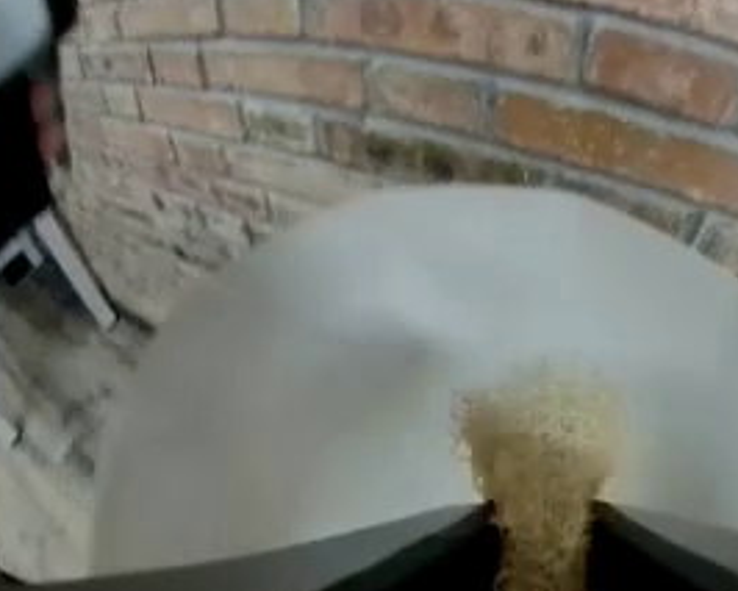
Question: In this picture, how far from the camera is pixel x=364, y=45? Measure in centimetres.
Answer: 34.1 cm

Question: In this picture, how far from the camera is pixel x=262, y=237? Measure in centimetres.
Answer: 64.3 cm

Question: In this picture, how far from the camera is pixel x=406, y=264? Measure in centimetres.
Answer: 23.9 cm

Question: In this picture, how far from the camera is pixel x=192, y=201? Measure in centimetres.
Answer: 70.6 cm

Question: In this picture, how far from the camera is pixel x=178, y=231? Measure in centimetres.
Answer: 82.1 cm

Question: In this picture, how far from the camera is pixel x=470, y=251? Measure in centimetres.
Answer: 24.0 cm

